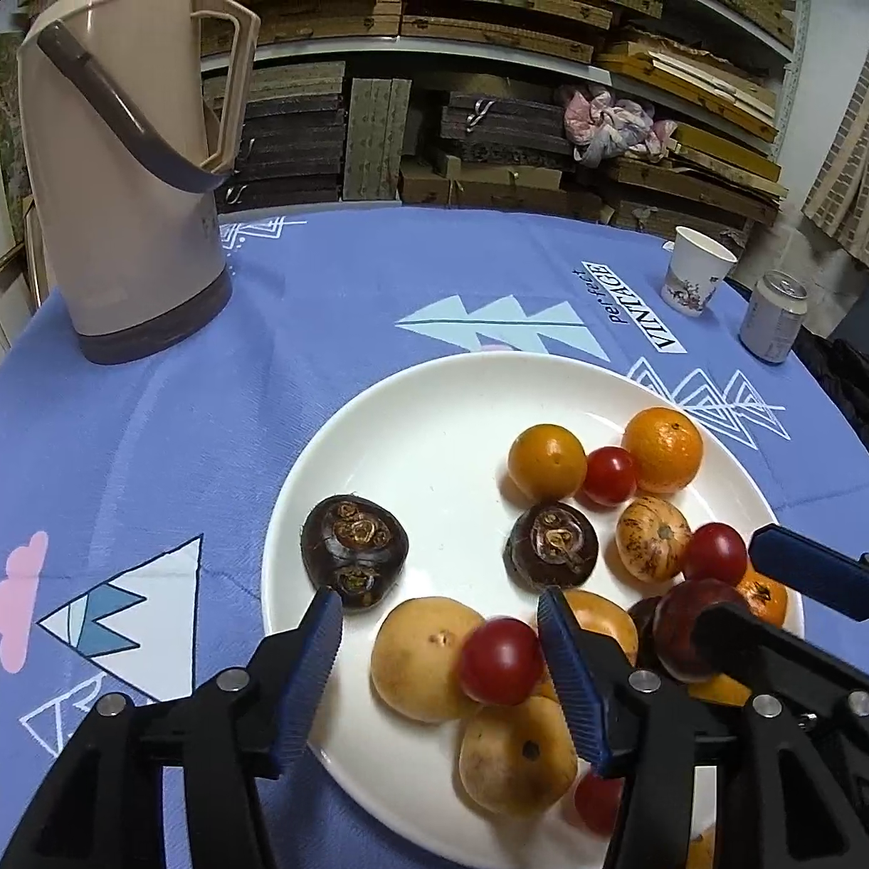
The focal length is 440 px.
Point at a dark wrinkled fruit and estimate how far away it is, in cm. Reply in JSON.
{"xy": [354, 544], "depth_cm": 16.5}
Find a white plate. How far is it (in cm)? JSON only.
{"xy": [421, 445], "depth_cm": 22.6}
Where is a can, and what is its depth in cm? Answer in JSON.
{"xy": [777, 309], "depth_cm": 31.7}
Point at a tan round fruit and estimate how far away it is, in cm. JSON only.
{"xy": [421, 638], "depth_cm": 13.6}
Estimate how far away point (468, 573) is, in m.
0.194
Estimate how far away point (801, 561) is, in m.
0.107
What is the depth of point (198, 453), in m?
0.228
